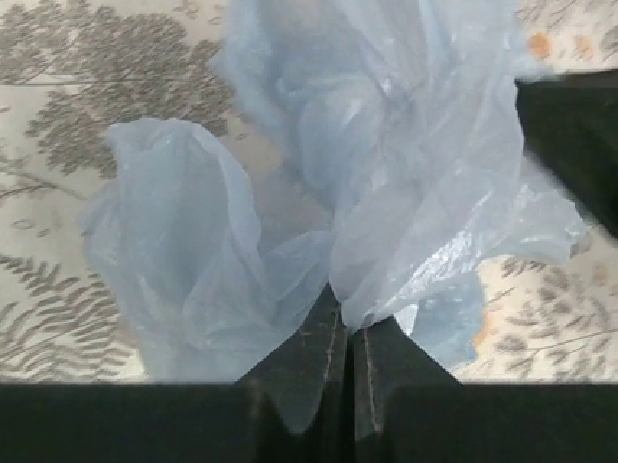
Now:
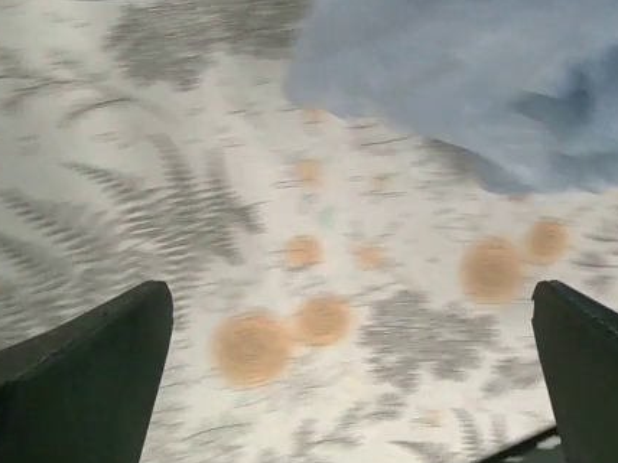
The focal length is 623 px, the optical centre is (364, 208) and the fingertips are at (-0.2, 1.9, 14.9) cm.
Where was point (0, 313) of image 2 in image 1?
out of view
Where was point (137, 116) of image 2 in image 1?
[59, 203]
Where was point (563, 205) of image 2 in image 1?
[488, 290]
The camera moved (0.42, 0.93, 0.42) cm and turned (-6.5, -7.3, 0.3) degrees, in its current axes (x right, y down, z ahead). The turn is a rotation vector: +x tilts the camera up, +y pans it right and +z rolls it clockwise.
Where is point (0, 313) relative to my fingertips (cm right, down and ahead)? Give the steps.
Match in image 1: out of view, so can't triangulate
Estimated depth: about 28.6 cm
Right of the camera: about -16.9 cm
Down from the camera: about 4.9 cm
Offset = (right, down, depth) - fingertips = (-16.9, 4.9, 28.6) - (-0.2, 1.9, 14.9) = (-16.7, 3.0, 13.7) cm
Would closing now pinch that exact spot? no
